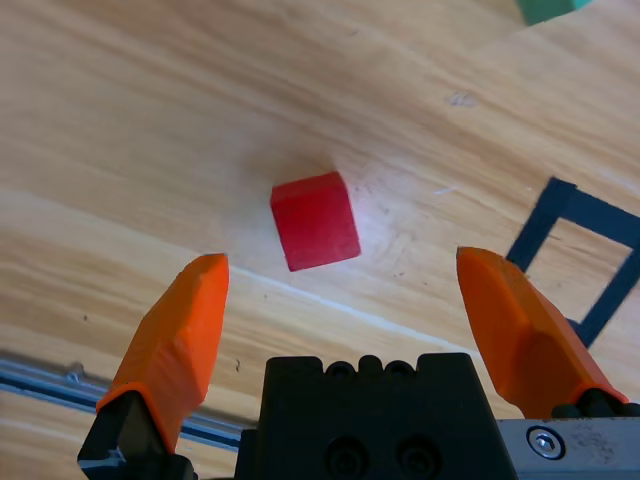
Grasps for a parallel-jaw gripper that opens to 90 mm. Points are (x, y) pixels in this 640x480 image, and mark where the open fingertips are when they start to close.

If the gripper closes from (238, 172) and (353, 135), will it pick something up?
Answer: No

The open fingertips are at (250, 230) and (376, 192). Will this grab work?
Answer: Yes

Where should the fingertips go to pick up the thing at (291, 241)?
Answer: [[262, 228], [365, 203]]

